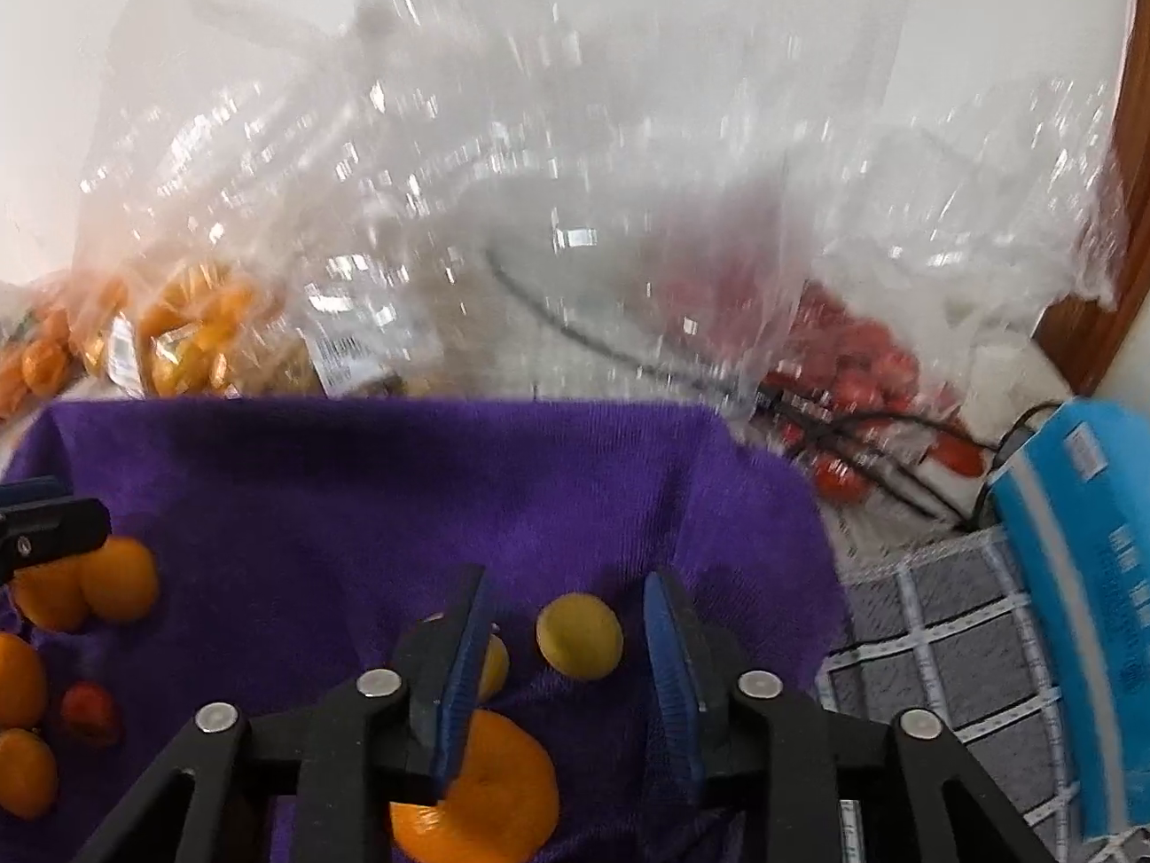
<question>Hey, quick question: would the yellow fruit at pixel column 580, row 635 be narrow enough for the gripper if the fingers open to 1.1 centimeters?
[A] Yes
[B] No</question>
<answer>[B]</answer>
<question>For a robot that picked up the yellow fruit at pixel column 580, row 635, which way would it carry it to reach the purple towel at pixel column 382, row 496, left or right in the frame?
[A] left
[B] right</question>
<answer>[A]</answer>
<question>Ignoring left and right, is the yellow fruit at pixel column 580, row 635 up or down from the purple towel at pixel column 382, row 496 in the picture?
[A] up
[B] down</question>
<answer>[B]</answer>
